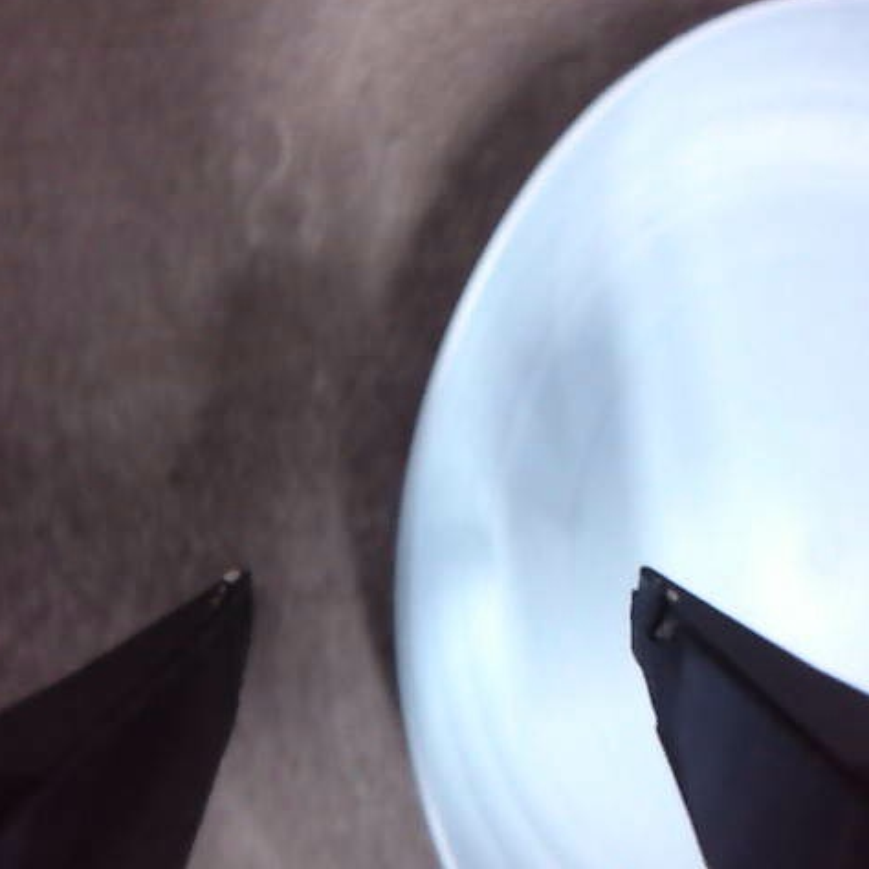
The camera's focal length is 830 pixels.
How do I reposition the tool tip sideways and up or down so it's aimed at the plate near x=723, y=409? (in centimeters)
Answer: 5.4 centimetres right, 1.9 centimetres up
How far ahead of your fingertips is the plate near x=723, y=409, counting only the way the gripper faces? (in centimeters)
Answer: 3.8 centimetres
